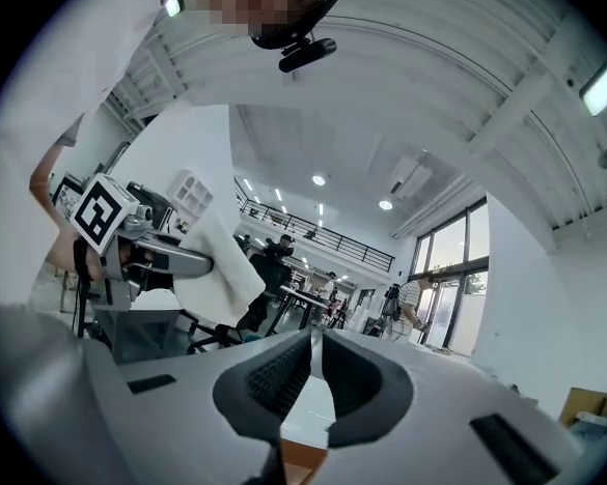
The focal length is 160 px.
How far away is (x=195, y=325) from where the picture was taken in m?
1.383

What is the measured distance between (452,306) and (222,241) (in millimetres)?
4759

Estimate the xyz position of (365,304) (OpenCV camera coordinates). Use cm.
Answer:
(307.4, 307.6, 704.3)

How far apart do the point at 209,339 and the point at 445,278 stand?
208.57 inches

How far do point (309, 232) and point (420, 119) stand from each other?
20.147ft

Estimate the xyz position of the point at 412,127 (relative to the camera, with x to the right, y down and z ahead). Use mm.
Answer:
(2976, -3292, 3239)

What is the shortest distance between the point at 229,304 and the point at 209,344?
1.585 m

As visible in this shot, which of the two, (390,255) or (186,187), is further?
(390,255)

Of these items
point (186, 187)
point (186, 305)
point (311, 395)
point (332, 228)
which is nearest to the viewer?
point (186, 305)

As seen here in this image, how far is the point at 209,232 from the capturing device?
0.196 m

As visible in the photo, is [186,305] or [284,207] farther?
[284,207]

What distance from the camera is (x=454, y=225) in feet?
12.254

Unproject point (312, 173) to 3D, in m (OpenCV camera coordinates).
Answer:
(0.407, -3.259, 7.038)

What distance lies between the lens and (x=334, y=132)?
475.3 cm

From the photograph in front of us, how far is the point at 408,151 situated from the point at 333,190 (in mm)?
3849

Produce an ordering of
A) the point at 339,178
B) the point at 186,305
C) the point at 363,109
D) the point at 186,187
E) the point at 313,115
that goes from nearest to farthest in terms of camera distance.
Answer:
1. the point at 186,305
2. the point at 186,187
3. the point at 363,109
4. the point at 313,115
5. the point at 339,178

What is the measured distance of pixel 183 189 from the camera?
295.2 centimetres

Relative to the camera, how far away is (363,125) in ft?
13.378

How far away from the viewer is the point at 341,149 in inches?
208.87

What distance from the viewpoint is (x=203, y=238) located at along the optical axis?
0.643 feet

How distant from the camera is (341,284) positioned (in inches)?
310.13

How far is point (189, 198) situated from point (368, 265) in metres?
7.022

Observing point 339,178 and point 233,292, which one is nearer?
point 233,292
